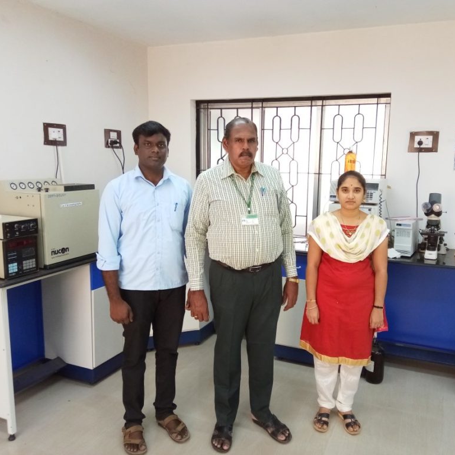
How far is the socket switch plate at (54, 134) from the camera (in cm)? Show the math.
Edge pixels: (54, 123), (54, 146)
Actual span ≈ 16.1 cm
Span in pixels = 146 - 123 = 23 px
Focal length ≈ 410 px
Depth = focal length × actual span / span in pixels = 410 × 16.1 / 23 = 287.0 cm
